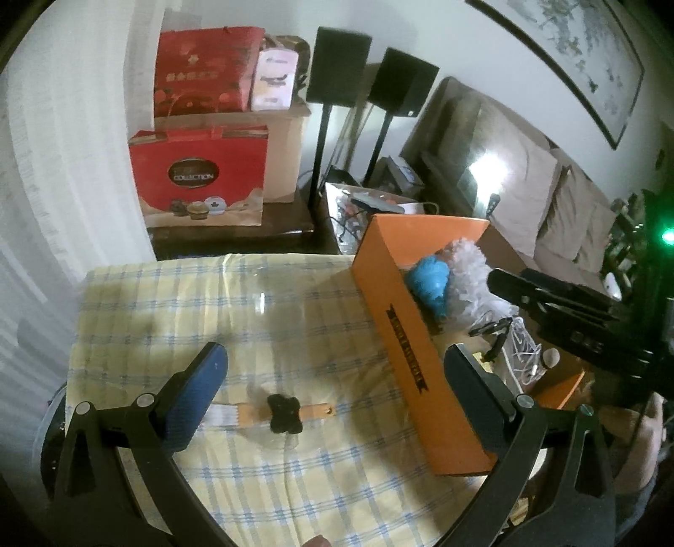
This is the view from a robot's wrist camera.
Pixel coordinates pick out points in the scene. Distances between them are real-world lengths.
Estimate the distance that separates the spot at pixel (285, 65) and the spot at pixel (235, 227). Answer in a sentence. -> The distance is about 41.6cm.
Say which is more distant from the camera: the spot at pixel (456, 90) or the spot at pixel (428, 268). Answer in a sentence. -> The more distant is the spot at pixel (456, 90).
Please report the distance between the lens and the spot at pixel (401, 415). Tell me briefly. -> 23.8cm, roughly.
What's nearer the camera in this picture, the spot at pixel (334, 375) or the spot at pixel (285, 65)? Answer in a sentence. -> The closer one is the spot at pixel (334, 375).
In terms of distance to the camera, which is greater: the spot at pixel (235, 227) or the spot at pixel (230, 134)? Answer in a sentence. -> That's the spot at pixel (235, 227).
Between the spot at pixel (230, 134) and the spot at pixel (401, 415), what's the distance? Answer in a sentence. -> That's roughly 54.9cm.
